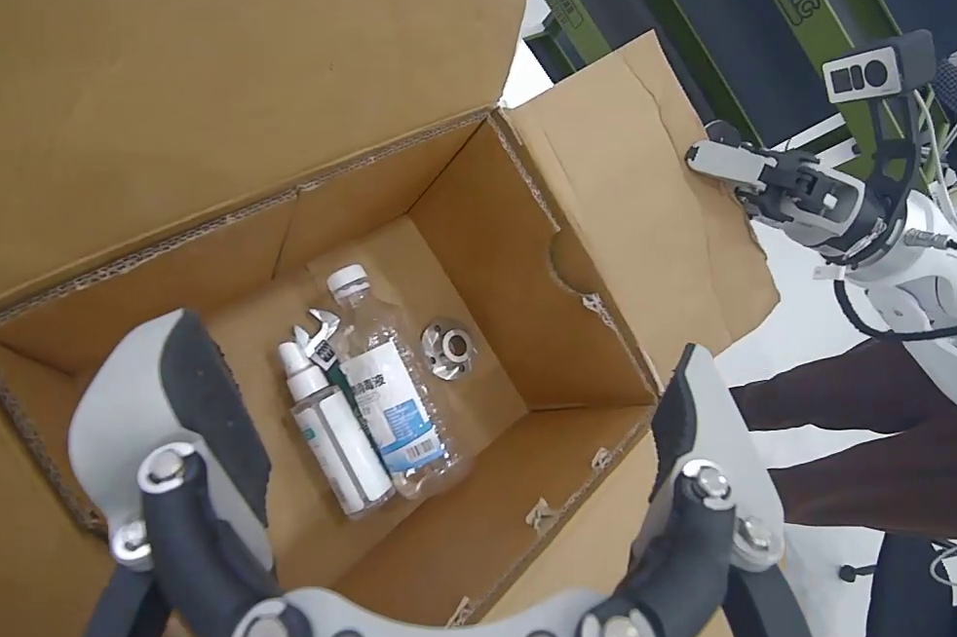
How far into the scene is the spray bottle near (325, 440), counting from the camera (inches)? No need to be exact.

It's 13 inches away.

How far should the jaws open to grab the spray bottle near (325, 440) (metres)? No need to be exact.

Maybe 0.04 metres.

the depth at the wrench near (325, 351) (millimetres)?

Roughly 370 millimetres from the viewpoint.

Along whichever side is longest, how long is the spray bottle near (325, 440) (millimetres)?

It's 136 millimetres long.

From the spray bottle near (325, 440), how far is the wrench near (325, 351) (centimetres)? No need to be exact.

7 centimetres

